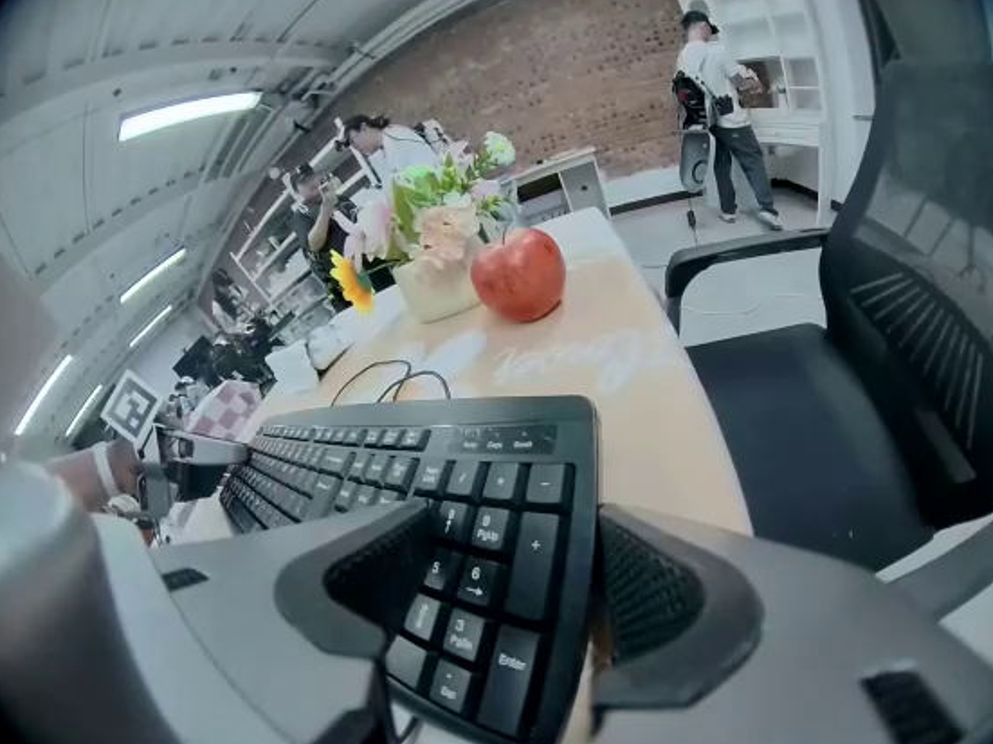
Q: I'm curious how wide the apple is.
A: 0.075 m.
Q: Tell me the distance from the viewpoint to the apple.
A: 0.199 m.
